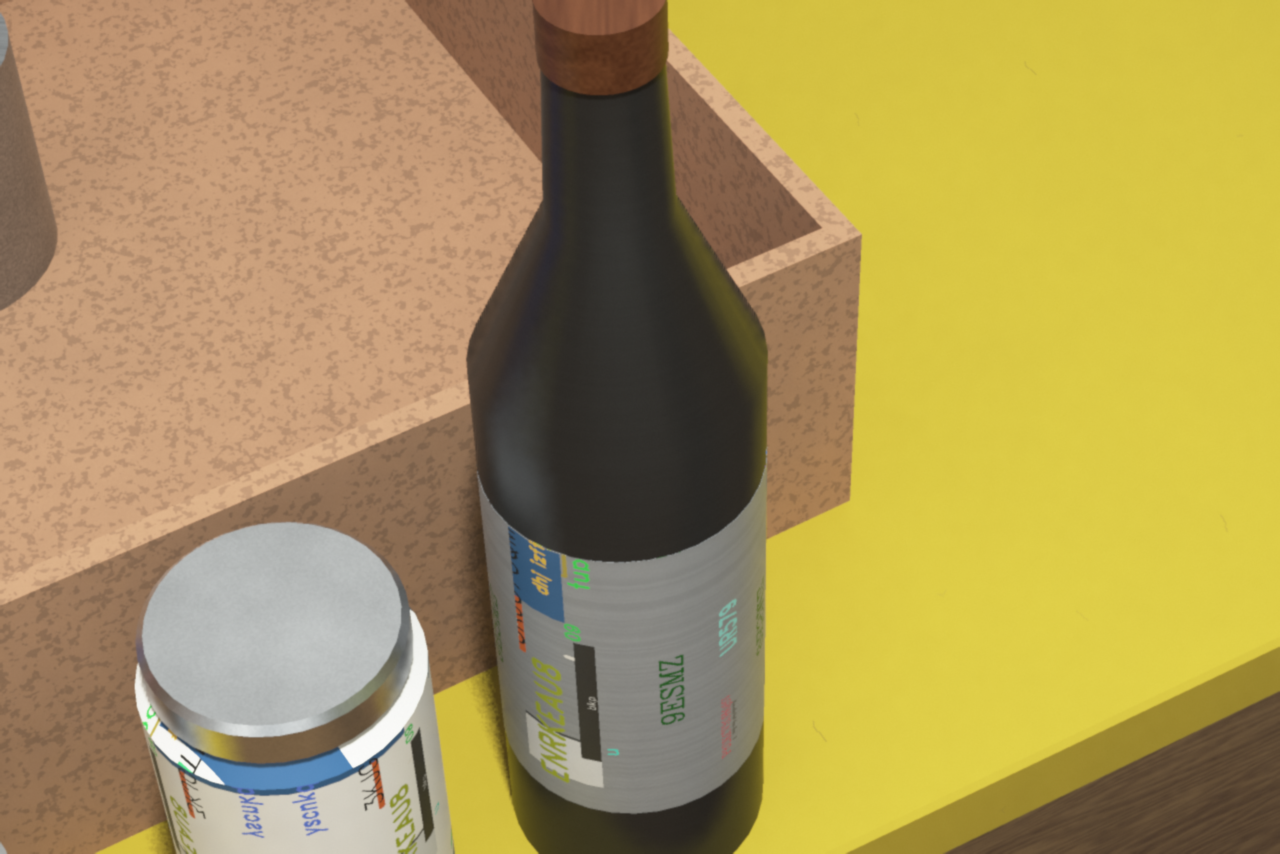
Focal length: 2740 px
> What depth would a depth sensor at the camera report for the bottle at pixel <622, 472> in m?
0.665
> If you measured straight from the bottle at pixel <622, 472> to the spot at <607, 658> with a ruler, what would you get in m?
0.074
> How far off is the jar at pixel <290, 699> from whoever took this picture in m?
0.677
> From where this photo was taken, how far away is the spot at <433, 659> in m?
0.839
